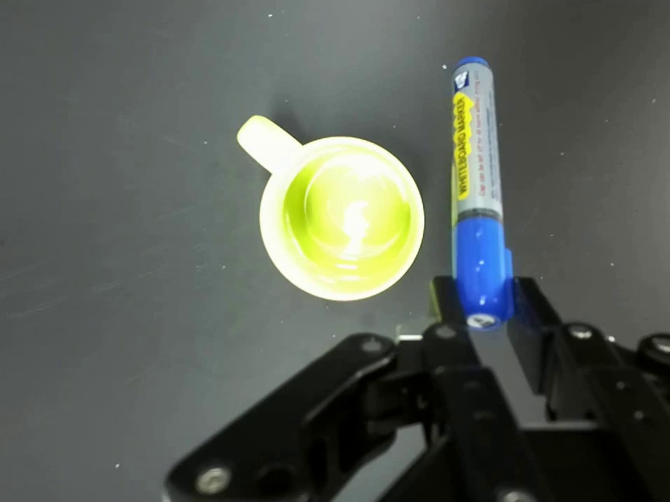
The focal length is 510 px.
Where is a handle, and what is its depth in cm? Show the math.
Location: (266, 141)
Edges: (255, 160), (281, 127)
Span in pixels = sqrt((281 - 255)**2 + (160 - 127)**2) = 42 px
Real span ~ 2.4 cm
Depth = focal length * real span / span in pixels = 510 * 2.4 / 42 = 29.1 cm
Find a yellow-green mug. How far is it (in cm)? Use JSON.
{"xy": [340, 215], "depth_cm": 35.8}
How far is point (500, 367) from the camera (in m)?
0.386
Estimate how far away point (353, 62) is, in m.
0.348
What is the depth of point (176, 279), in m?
0.377
